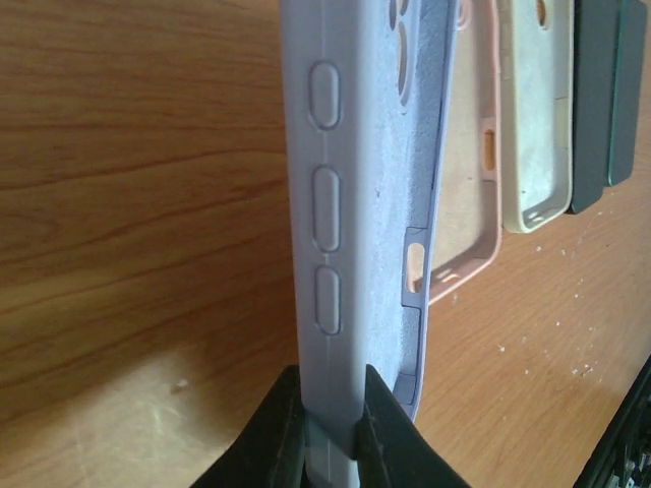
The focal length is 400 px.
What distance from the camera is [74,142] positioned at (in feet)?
0.28

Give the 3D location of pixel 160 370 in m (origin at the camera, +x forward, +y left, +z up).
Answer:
(0.103, 0.042, -0.033)

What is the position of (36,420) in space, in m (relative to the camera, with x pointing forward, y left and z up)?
(0.086, 0.062, -0.038)

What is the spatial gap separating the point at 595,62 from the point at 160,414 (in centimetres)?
34.0

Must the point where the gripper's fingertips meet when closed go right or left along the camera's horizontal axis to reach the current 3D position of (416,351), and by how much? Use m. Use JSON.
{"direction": "right", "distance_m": 0.033}

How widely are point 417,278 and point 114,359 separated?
0.10m

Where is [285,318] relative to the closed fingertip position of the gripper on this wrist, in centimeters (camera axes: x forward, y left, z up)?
(3.3, 1.3, 1.1)

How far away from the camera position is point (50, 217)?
0.08 m

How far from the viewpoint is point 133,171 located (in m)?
0.09

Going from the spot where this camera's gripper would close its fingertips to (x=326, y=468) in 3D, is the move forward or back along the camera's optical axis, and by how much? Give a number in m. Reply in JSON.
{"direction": "back", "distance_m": 0.017}

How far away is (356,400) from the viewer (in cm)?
7.0

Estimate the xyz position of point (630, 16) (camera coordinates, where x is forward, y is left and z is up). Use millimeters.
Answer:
(314, -245, 182)

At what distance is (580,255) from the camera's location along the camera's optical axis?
323mm

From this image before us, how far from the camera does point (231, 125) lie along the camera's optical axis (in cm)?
10.9

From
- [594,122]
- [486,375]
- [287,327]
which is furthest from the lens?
[594,122]

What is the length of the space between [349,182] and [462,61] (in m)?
0.15

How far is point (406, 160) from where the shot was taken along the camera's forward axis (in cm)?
12.4

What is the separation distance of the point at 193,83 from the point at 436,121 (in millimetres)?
77

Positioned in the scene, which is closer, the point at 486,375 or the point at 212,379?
the point at 212,379

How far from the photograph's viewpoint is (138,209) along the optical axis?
0.312ft

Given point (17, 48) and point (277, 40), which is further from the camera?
point (277, 40)

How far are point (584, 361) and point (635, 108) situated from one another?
9.29 inches

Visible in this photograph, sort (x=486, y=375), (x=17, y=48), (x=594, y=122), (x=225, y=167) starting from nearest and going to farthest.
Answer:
(x=17, y=48)
(x=225, y=167)
(x=486, y=375)
(x=594, y=122)

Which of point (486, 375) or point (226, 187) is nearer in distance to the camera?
point (226, 187)

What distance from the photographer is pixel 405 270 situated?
134 millimetres

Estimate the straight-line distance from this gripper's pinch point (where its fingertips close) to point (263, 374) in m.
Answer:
0.04

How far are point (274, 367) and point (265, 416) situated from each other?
0.06m
